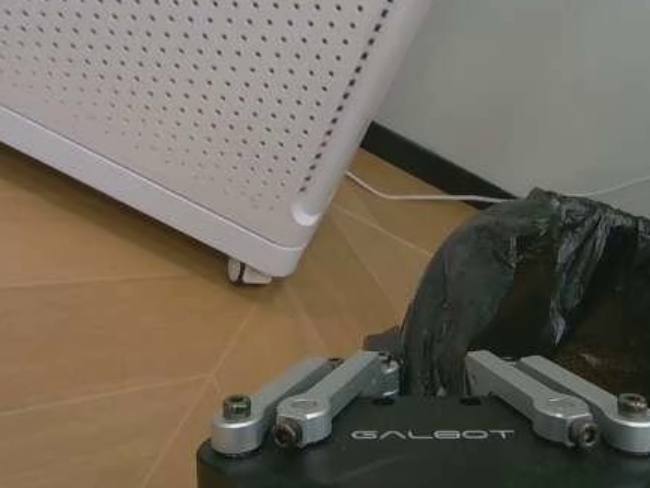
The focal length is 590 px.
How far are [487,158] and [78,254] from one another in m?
0.724

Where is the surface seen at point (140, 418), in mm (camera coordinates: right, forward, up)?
(-163, 554, -155)

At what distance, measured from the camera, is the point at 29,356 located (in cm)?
55.7

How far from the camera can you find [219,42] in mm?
544

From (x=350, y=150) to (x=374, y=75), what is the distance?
9.0cm

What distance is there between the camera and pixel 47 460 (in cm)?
49.9

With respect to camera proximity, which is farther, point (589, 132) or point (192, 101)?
point (589, 132)

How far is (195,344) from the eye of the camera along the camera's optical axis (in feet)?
2.085

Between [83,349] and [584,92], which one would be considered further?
[584,92]

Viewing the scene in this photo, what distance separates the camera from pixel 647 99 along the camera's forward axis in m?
0.945

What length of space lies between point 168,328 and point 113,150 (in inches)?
7.66

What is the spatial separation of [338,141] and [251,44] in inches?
4.80

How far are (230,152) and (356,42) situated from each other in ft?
0.569

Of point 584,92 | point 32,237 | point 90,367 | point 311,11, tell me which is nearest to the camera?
point 311,11

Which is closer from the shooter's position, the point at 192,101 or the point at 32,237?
the point at 192,101

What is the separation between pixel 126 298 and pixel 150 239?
9.8 cm

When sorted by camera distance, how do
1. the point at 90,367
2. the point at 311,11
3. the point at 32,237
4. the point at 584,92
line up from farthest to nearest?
the point at 584,92 → the point at 32,237 → the point at 90,367 → the point at 311,11

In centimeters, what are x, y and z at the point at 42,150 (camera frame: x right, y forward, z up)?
(-30.1, 65.7, 10.1)

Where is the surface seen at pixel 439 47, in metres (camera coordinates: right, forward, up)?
(0.199, 1.002, 0.344)

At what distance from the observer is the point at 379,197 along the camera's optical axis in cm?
101.4

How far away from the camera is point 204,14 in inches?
21.05

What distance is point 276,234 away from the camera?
2.097ft

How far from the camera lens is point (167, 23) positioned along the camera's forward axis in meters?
0.548
